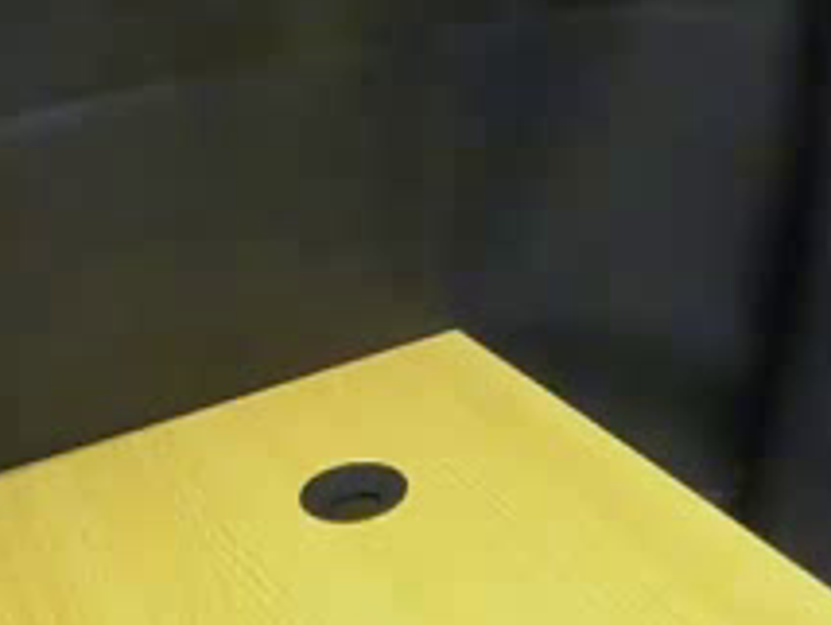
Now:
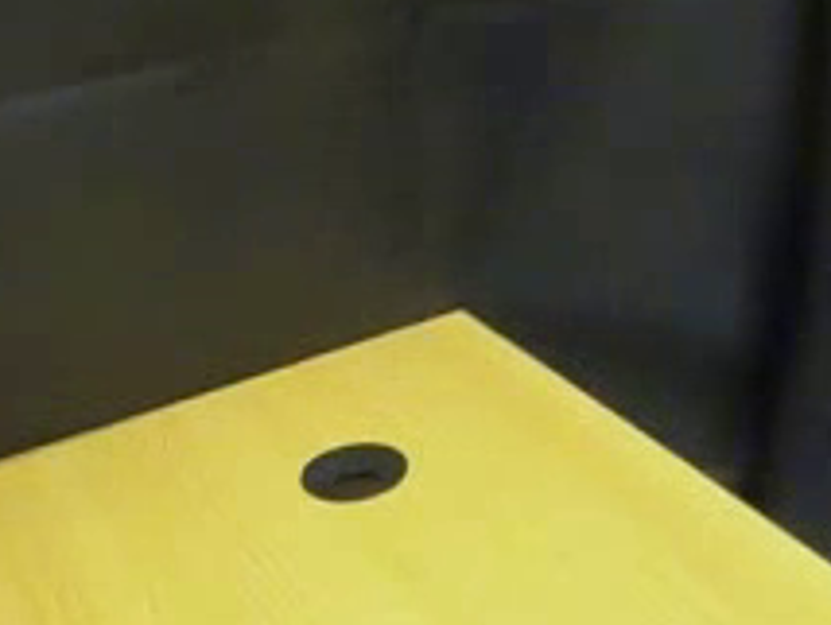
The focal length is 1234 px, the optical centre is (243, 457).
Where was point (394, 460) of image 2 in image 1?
[391, 479]
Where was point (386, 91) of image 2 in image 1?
[388, 108]
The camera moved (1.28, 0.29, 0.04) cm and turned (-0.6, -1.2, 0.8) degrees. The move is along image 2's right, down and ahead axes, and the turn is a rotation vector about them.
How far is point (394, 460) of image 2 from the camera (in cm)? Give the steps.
In image 1: (391, 479)
Lens distortion: small
With the camera's turn undone = (391, 479) rotated by (0.6, 1.2, -0.8) degrees = (417, 464)
Shift in x = 417 - 394 = 23 px
Pixels from centre = 417 - 243 = 174 px
Depth = (focal length × move right - pixels from centre × move ahead) / shift = (1234 × 1.28 - 174 × 0.04) / 23 = (1579.52 - 6.96) / 23 = 1572.56 / 23 = 68.4 cm
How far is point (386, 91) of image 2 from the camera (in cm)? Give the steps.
In image 1: (388, 108)
Lens distortion: too large to triangulate
Depth by eye ≈ 68.3 cm
